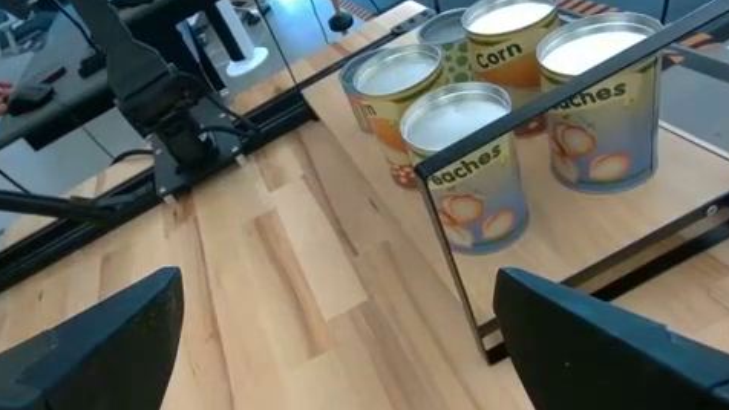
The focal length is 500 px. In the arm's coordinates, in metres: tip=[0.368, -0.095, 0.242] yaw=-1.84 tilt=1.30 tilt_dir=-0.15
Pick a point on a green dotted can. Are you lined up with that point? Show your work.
Green dotted can: at (451, 34)
Where the gripper would land if lowered vertically: below the picture
Gap right in the picture ≈ 0.084 m
Gap up in the picture ≈ 0.354 m
Picture right, in the arm's axes = (cos(yaw), sin(yaw)) = (cos(-1.84), sin(-1.84)) = (-0.266, -0.964)
Picture up, in the arm's axes = (-sin(yaw), cos(yaw)) = (0.964, -0.266)
Move = gap right × picture right + gap up × picture up = 0.084 × (-0.266, -0.964) + 0.354 × (0.964, -0.266) = (0.319, -0.175) m
New position = tip + move = (0.368, -0.095) + (0.319, -0.175) = (0.687, -0.270) m
Distance to move = √(0.319² + (-0.175)²) = 0.364 m
Lined up (within 0.02 m)? 0.364 ≥ 0.02, so no
